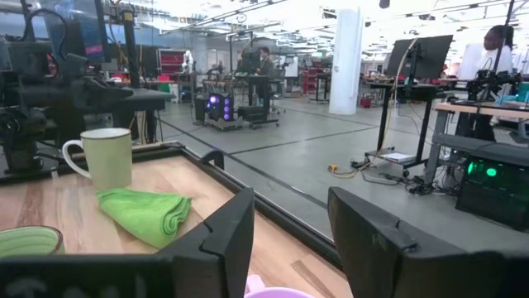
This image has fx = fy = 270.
in gripper-cam coordinates, is the green cloth seen at column 150, row 213 an up move or a down move? Down
How far left/right must the TCP travel to sit in line with the green cloth seen at column 150, row 213? Left by 19.2 centimetres
Report the depth value at the green cloth seen at column 150, row 213. 42.0 centimetres
